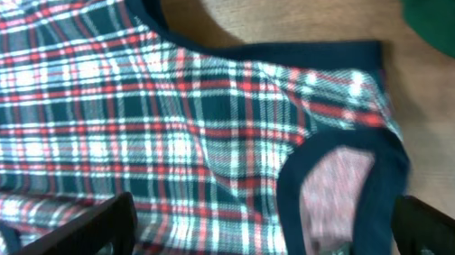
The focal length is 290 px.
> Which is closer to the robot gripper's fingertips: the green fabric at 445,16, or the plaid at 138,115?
the green fabric
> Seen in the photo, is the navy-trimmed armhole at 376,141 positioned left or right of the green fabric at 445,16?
left
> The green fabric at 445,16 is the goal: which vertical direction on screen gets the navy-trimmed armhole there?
up
